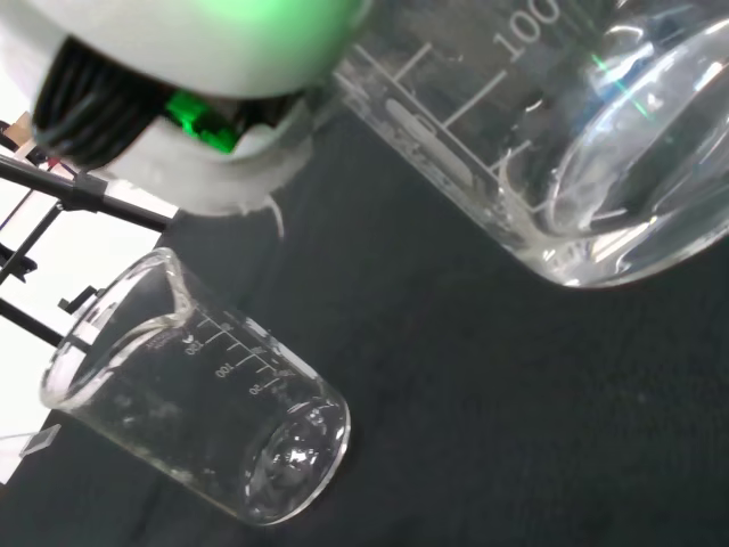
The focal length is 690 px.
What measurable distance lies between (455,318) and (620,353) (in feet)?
0.258

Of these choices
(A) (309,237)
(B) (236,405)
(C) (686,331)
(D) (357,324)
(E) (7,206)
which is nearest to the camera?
(C) (686,331)

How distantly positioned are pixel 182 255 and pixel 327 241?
224mm

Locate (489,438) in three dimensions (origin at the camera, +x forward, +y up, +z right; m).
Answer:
(0.226, -0.053, 0.039)

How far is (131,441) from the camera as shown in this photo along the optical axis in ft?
0.791

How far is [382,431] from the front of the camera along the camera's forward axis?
0.264m

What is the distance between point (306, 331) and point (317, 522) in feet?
0.395

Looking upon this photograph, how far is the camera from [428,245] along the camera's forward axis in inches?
13.07

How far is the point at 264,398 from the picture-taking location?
26.1 cm

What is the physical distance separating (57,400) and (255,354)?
6.8 cm

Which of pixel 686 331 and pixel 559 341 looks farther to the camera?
pixel 559 341

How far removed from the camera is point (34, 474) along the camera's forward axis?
478mm

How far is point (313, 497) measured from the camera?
26.4 centimetres

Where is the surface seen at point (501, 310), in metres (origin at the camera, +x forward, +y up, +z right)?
(0.265, -0.014, 0.051)

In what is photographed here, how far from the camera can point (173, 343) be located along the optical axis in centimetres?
23.3

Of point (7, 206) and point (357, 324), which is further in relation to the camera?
point (7, 206)

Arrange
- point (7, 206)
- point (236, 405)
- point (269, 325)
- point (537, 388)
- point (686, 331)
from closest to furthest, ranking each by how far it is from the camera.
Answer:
point (686, 331)
point (537, 388)
point (236, 405)
point (269, 325)
point (7, 206)

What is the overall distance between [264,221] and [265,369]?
0.264m

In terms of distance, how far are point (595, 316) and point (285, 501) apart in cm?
13.3

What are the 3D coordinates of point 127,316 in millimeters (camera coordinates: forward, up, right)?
(235, -14, -81)

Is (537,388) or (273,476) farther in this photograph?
(273,476)

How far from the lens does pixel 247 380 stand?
256 mm

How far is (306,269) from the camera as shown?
0.408 metres
